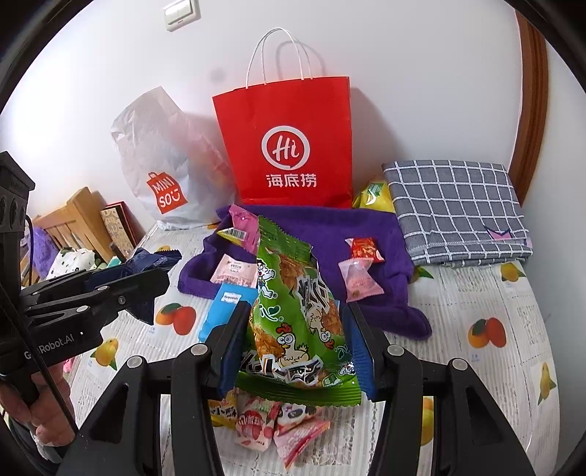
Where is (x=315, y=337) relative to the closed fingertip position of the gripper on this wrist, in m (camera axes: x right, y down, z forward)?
(0.007, 0.001, -0.036)

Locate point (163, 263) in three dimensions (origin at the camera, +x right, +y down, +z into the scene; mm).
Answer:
(-90, 9, 133)

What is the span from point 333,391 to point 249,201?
41.7 cm

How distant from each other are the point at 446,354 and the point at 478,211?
307 millimetres

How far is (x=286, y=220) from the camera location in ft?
1.456

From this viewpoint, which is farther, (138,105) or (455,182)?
(455,182)

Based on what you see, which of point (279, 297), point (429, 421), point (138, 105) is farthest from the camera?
point (138, 105)

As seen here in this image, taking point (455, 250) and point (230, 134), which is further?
point (230, 134)

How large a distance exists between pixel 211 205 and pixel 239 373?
41.2 centimetres

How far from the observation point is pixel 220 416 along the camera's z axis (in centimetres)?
19.1

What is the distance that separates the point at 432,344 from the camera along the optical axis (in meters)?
0.243

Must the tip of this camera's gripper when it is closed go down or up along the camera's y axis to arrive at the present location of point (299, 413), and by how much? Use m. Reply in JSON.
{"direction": "down", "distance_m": 0.119}

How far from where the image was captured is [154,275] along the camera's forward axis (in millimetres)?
125

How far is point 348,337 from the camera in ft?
0.327

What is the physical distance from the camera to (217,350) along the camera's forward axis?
76 mm

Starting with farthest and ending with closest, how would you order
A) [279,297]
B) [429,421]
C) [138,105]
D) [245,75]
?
[245,75] > [138,105] > [429,421] > [279,297]

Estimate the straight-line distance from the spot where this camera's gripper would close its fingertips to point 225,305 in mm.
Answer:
163

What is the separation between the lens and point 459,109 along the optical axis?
32.4cm

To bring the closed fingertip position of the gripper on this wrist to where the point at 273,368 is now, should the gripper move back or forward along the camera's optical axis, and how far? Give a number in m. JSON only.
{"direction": "back", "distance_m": 0.046}

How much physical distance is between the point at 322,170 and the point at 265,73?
0.241 metres

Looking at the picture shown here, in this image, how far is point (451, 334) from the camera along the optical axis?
24.6 centimetres

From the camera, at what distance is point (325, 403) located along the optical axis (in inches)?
3.71

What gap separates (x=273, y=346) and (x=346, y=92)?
347 mm

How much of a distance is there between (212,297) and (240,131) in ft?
0.929

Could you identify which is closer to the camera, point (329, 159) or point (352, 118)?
point (329, 159)

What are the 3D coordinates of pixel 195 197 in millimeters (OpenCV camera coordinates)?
(-207, -105, 421)

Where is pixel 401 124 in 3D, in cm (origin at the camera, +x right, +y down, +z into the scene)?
(22.1, -26.3, 38.8)
